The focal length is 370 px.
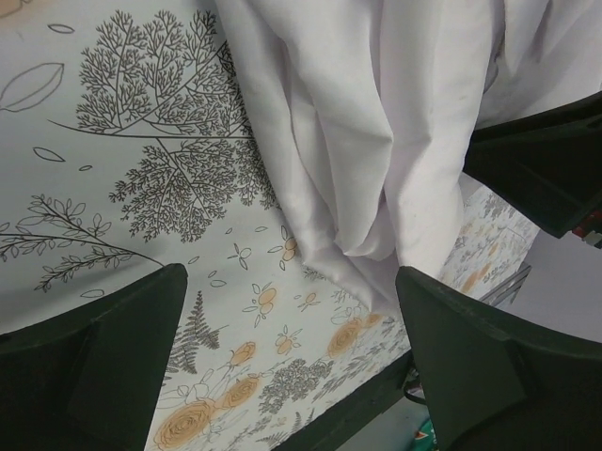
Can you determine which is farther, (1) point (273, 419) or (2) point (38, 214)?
(1) point (273, 419)

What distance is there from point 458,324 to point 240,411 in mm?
218

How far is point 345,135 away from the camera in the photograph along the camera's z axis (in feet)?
0.482

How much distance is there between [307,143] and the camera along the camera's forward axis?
0.524ft

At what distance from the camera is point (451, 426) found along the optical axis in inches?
3.91

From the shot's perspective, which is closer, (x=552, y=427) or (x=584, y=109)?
(x=552, y=427)

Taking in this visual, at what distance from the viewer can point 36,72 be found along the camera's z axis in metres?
0.103

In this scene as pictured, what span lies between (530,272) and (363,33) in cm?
73.8

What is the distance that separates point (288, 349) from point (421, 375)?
0.159 meters

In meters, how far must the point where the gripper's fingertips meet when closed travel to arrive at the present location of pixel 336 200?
0.046

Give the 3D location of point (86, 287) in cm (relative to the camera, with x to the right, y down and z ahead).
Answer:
(-8.2, 2.3, 14.4)

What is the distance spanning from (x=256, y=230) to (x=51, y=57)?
0.364ft

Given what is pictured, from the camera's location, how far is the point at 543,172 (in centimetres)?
21.4

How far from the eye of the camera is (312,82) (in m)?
0.131

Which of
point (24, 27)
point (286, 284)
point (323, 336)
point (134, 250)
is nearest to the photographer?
point (24, 27)

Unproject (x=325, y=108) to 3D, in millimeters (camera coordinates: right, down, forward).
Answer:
(12, -45, 138)

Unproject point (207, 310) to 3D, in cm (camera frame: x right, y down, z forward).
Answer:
(-4.6, 4.3, 19.5)

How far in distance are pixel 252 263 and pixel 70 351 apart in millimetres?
128

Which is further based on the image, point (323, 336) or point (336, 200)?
point (323, 336)

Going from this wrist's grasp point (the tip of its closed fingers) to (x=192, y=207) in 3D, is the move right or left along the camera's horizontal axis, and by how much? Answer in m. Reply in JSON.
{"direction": "left", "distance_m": 0.042}

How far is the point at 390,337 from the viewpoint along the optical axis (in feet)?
1.309

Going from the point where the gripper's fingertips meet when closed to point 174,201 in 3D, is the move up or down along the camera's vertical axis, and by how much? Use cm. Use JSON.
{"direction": "up", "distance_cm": 2.9}

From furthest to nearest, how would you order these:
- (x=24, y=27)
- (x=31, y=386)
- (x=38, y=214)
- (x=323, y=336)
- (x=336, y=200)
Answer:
(x=323, y=336) → (x=336, y=200) → (x=38, y=214) → (x=24, y=27) → (x=31, y=386)

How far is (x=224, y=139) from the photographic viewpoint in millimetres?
153

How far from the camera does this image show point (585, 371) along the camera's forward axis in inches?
2.12

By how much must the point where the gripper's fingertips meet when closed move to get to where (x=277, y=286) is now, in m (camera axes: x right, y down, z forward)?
(-0.009, 0.017, 0.075)

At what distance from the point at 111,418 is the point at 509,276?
70.1 cm
